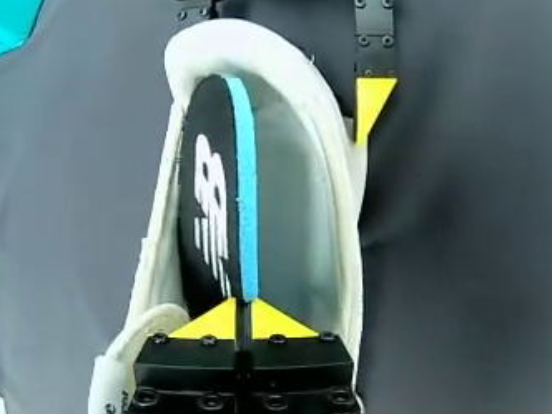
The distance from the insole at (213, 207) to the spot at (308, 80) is 5 cm.
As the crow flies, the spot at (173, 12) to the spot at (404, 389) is 31 cm.
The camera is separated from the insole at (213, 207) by 12 cm.
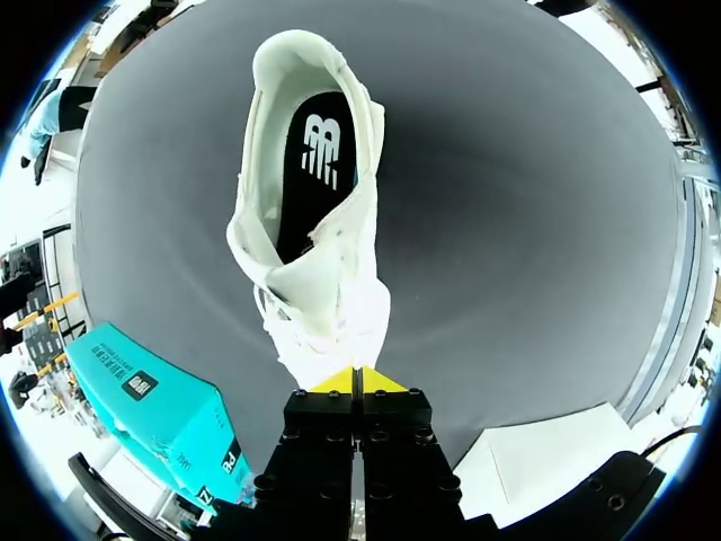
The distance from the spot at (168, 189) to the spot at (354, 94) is 26 cm.
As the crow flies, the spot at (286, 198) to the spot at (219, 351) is 22 cm.
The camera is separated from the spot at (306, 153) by 16 cm.
